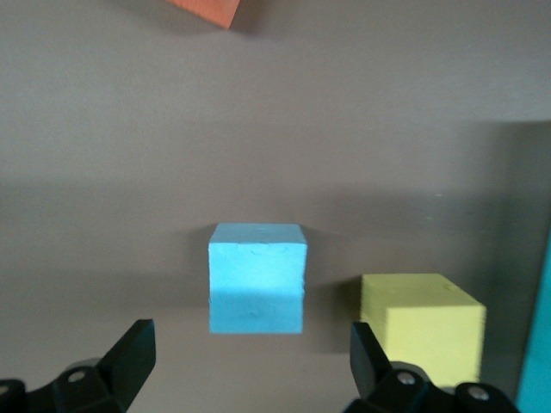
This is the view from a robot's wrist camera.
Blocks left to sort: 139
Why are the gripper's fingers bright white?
The gripper's fingers are actually black, not white.

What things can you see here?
I can see a blue block, a yellow block, part of an orange object, part of another blue object, and two black gripper fingers.

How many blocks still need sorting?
139 blocks

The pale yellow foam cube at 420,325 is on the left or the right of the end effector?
Right

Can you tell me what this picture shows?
It shows a robot gripper's two black fingers over a plain greyish surface with a few brightly coloured blocks on it.

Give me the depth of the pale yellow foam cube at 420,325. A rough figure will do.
217 mm

